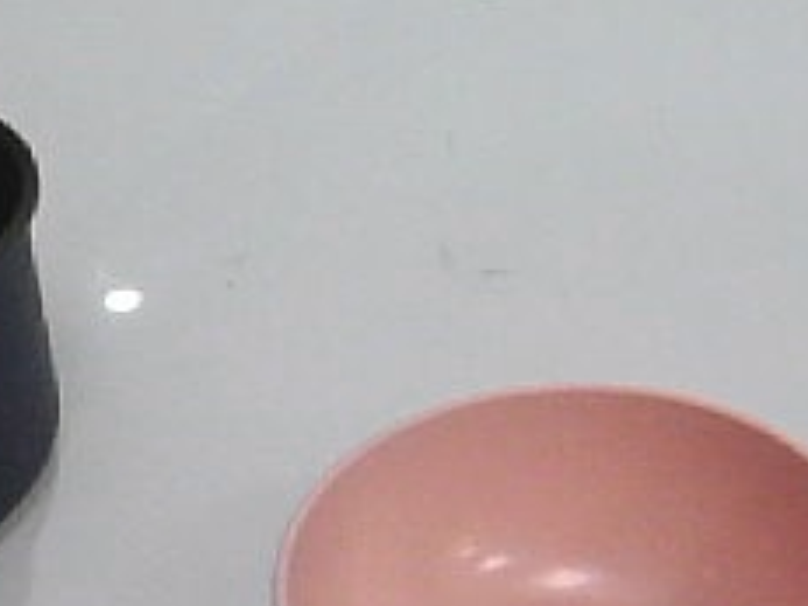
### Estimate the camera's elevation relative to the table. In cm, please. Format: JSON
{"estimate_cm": 30.6}

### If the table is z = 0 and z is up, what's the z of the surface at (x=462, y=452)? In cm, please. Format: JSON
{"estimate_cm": 4.9}

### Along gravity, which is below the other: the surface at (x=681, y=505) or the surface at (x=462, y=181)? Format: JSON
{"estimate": "surface at (x=462, y=181)"}

